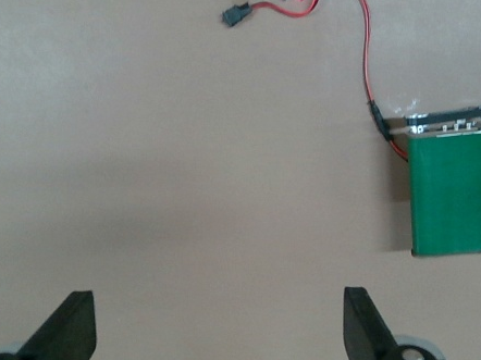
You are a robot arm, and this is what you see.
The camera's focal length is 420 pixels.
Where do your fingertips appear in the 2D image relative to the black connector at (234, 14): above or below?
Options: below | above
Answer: below
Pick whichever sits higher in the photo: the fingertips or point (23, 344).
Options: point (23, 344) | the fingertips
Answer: the fingertips
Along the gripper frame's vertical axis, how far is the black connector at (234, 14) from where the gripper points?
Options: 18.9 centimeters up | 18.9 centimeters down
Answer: 18.9 centimeters up
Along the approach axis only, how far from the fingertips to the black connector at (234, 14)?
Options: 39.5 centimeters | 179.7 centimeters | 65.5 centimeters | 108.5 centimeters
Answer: 39.5 centimeters
